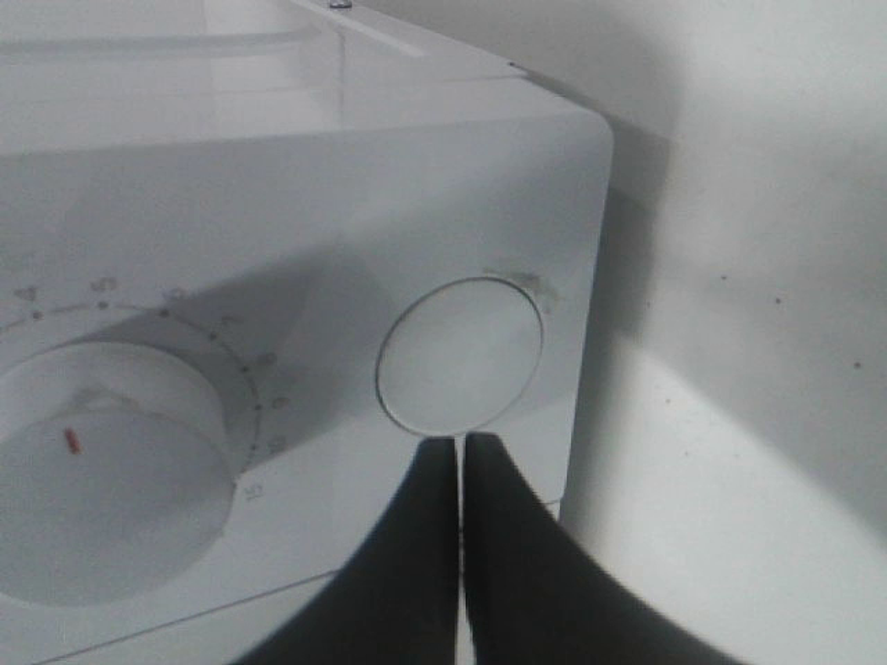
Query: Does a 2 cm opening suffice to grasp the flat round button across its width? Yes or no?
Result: no
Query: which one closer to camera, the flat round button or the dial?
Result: the dial
